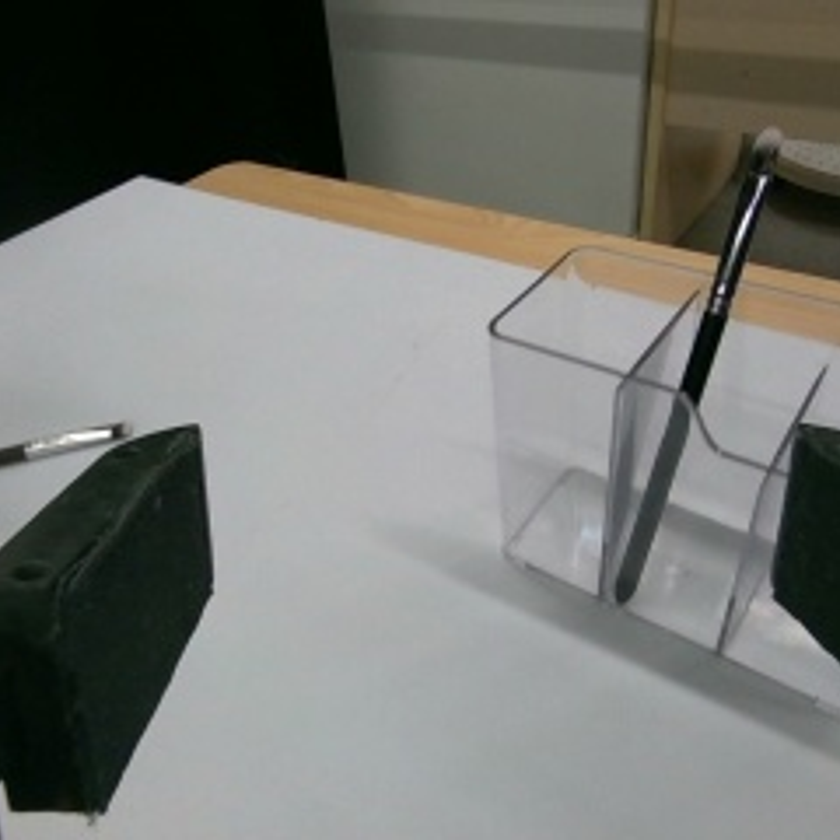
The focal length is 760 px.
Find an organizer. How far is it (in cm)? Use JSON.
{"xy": [827, 362], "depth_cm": 22.7}
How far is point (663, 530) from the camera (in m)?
0.22
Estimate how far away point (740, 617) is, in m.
0.23
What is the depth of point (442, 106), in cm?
162.9
